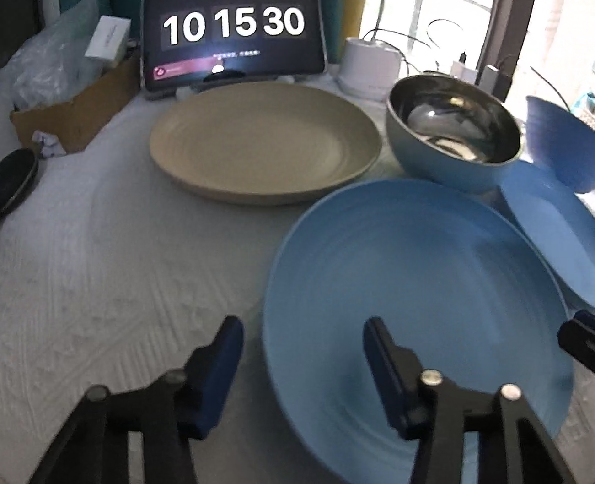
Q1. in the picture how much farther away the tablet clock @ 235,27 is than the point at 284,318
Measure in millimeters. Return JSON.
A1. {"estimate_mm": 155}

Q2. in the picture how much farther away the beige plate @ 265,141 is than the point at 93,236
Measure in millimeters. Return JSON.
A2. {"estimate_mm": 78}

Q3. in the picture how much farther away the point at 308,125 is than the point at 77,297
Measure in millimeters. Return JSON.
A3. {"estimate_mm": 130}

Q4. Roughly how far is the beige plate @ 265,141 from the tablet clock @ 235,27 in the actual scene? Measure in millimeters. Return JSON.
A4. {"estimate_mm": 198}

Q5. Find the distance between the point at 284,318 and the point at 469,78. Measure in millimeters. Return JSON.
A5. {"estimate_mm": 418}

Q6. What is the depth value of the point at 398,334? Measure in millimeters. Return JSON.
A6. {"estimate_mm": 132}

